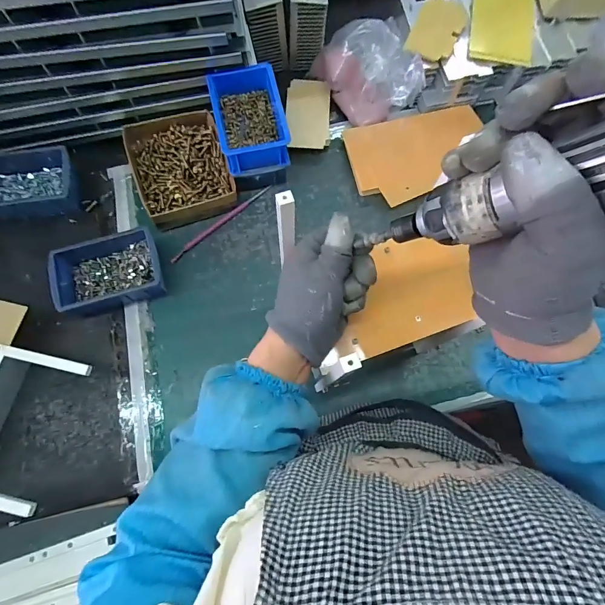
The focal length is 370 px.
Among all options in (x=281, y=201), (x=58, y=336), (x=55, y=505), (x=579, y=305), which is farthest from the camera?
(x=58, y=336)

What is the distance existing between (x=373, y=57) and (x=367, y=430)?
0.56 m

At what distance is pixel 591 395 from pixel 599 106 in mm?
149

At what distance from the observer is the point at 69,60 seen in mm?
518

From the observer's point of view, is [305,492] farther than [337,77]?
No

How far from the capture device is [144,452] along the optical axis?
49.0cm

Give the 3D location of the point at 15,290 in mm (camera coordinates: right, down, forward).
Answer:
(-438, -19, 559)

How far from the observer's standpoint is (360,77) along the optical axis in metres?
0.62

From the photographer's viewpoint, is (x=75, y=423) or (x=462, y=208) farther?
(x=75, y=423)

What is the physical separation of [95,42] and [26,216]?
27.5 centimetres

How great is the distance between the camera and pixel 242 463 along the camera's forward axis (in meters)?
0.28

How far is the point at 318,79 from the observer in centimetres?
65.9

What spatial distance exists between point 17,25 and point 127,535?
23.94 inches

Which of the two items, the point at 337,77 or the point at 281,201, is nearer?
the point at 281,201

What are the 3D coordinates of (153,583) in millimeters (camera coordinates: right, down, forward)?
(-95, 180, 234)

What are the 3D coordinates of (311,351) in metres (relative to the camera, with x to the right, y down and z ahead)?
(0.008, 0.040, 0.303)

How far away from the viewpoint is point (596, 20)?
635 mm

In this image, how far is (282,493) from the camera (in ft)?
0.75

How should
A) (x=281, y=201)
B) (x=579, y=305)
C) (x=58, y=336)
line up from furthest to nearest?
(x=58, y=336) > (x=281, y=201) > (x=579, y=305)

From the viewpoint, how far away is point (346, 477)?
0.25 metres

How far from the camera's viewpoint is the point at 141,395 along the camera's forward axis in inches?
20.23

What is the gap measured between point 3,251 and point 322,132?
1.813ft

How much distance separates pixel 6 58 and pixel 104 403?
492mm
